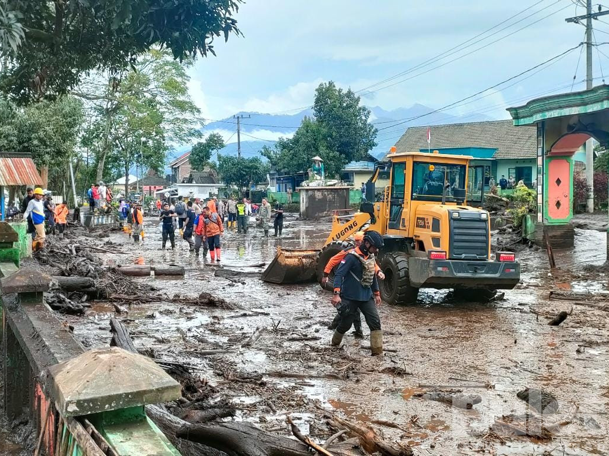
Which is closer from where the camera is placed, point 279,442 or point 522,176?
point 279,442

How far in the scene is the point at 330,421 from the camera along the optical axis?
546 centimetres

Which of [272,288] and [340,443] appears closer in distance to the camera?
[340,443]

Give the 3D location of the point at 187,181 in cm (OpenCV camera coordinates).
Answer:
(-1489, -598, 7920)

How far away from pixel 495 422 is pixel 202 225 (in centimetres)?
1412

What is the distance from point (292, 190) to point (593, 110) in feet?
129

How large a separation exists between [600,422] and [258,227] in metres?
29.4

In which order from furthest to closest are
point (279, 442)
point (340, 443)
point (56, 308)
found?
point (56, 308)
point (340, 443)
point (279, 442)

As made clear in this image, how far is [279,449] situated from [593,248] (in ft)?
59.7

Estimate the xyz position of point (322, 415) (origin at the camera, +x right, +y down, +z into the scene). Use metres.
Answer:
(0.17, 1.75, 5.81)

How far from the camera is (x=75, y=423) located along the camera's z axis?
242 cm

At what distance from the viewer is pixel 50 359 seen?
11.6ft

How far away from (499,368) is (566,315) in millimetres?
3017

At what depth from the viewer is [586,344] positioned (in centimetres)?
875

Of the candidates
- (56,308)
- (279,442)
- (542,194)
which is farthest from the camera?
(542,194)

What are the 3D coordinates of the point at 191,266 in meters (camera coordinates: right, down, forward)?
(-3.15, 1.07, 17.28)

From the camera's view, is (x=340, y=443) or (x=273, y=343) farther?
(x=273, y=343)

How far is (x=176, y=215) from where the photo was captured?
24544mm

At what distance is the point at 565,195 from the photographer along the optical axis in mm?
20394

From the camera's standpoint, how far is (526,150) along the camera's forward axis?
44.0m

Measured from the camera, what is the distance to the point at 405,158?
12066 mm

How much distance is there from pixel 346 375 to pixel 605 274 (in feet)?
36.2

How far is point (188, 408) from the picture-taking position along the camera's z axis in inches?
205
